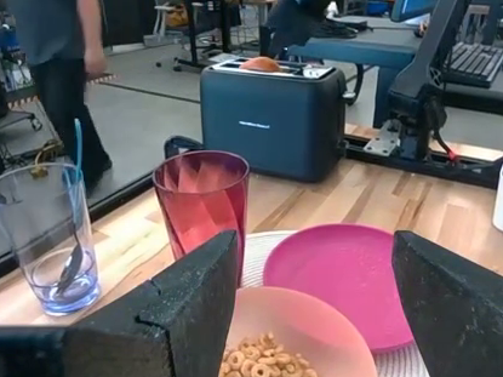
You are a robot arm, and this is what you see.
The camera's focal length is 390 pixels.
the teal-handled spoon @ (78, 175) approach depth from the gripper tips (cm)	27.1
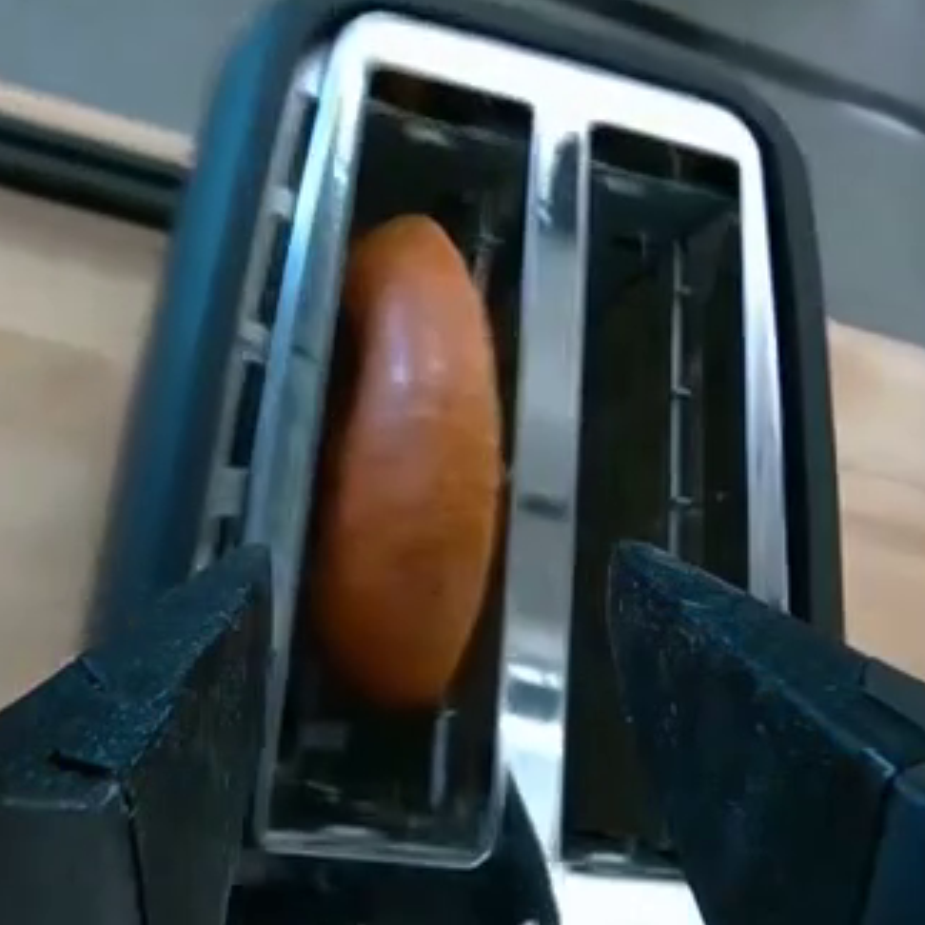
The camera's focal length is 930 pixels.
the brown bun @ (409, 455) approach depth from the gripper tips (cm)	4.4
